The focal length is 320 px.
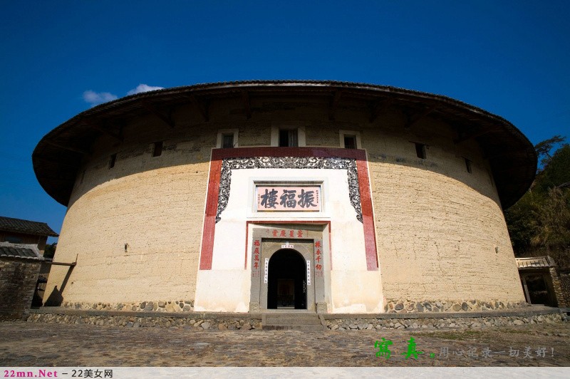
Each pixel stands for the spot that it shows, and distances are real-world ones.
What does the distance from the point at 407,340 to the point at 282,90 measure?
6.61 meters

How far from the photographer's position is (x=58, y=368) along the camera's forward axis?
2924mm

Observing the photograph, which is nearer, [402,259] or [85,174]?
[402,259]

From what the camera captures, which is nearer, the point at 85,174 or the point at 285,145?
the point at 285,145

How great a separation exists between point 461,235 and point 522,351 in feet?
18.1

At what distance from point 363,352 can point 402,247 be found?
488 cm

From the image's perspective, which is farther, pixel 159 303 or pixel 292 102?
pixel 292 102

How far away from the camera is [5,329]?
6688 mm

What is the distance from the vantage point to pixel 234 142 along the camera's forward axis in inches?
373

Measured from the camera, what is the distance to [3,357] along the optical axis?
3.49 m

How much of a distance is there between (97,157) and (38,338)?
797 cm

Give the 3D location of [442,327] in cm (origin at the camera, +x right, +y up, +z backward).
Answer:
(371, -324, -745)

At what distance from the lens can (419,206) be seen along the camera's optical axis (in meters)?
9.08

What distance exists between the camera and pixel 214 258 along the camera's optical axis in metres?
8.05

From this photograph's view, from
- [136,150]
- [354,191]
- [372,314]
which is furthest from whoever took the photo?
[136,150]

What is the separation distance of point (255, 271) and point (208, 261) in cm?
122

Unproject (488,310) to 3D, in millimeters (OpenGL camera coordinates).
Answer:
(5490, -3278, -8555)

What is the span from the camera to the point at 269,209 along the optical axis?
8.52 meters

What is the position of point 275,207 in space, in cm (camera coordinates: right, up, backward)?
(-26, -49, -853)

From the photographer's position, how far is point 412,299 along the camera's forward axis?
797 cm

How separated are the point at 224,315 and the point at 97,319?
3.55 m

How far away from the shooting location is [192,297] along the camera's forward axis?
779 centimetres

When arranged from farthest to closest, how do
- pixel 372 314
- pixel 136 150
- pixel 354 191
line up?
pixel 136 150 → pixel 354 191 → pixel 372 314
